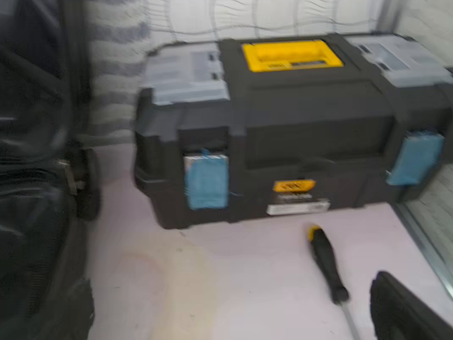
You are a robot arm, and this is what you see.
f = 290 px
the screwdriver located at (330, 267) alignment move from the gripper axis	Right by 12.1 cm, down by 20.0 cm.
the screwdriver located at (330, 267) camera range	33.8 cm.
